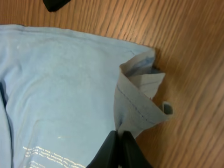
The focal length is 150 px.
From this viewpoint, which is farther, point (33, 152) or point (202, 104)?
point (33, 152)

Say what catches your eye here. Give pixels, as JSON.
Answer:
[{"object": "folded hem", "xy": [137, 107]}]

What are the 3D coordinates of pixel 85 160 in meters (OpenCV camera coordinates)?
(-0.049, 0.144, 0.287)

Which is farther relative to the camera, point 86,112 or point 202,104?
point 86,112

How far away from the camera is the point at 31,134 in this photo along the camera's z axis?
319mm

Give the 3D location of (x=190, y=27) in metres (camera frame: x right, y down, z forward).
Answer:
(0.096, -0.069, 0.179)

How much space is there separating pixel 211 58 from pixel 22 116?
347mm

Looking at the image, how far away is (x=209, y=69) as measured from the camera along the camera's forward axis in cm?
18.3

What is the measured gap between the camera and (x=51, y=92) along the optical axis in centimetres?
27.4

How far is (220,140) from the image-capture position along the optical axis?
0.199 metres

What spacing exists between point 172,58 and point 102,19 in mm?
112

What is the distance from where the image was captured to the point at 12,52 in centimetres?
28.1

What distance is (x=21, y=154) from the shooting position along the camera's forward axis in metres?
0.347

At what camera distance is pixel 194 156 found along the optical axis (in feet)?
0.709

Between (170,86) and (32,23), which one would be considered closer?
(170,86)

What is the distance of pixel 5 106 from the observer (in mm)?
326

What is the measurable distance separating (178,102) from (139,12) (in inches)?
5.20

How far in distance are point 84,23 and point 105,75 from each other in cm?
8.2
